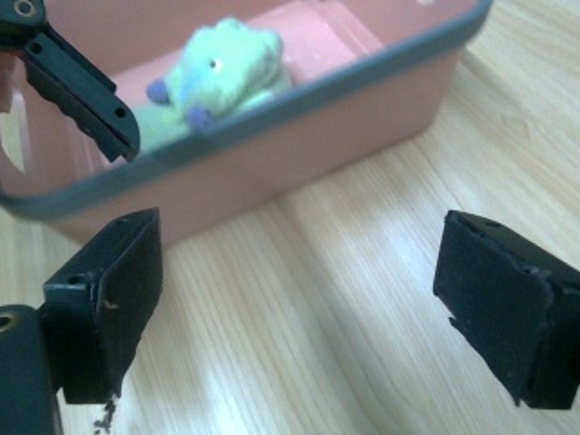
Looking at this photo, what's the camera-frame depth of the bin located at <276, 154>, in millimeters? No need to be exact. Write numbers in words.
two hundred nine millimetres
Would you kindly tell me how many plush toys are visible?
One plush toy.
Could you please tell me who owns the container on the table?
I'm sorry, but I can't tell who owns the container from the photo.
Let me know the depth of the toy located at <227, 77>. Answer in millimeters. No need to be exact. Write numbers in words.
two hundred thirty-eight millimetres
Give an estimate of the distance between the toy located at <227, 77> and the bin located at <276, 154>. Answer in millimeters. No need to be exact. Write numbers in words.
sixty-eight millimetres
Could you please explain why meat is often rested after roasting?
Resting lets the juices redistribute, so the meat stays moister when it is sliced.
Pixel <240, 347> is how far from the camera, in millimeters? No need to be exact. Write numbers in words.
two hundred nine millimetres
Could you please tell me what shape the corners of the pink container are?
Rounded.
